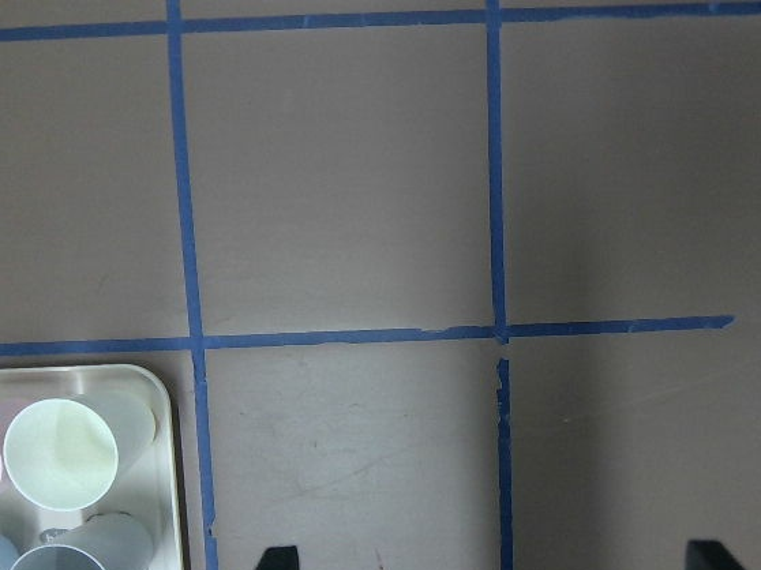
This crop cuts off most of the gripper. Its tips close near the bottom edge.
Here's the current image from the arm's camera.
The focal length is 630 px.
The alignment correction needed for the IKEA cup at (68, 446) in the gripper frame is 293 mm to the left and 64 mm down.
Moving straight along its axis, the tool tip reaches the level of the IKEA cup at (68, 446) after 311 mm.
